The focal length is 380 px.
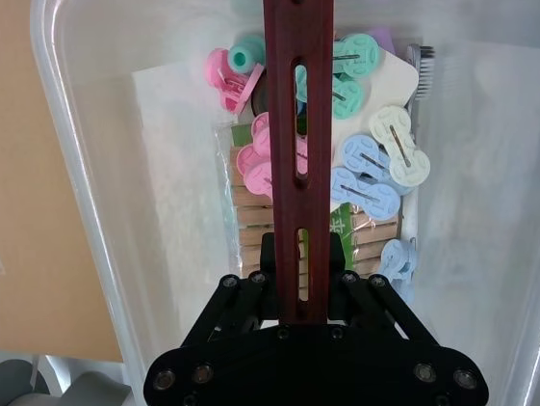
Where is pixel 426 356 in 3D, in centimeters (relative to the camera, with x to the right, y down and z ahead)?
(4.7, 4.6, 11.2)

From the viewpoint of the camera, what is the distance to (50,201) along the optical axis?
0.40 m

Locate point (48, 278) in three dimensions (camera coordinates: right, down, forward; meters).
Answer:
(-0.264, 0.090, 0.449)

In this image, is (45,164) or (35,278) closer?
(45,164)

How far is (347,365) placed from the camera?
110 millimetres

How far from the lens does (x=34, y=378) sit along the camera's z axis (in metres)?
0.63

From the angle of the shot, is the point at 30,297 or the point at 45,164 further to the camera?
the point at 30,297

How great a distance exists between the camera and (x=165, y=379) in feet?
0.35

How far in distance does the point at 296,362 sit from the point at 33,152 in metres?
0.38

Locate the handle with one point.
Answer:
(298, 119)

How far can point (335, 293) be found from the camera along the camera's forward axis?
0.494 feet

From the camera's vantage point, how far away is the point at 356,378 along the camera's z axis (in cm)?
10.6

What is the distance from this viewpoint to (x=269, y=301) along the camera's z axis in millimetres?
150

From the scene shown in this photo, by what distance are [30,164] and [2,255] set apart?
136 millimetres

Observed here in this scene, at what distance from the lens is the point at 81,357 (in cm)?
49.7

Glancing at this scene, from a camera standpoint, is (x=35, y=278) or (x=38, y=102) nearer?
(x=38, y=102)

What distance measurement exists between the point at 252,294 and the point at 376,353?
0.05 metres

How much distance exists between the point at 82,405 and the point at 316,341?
0.53m
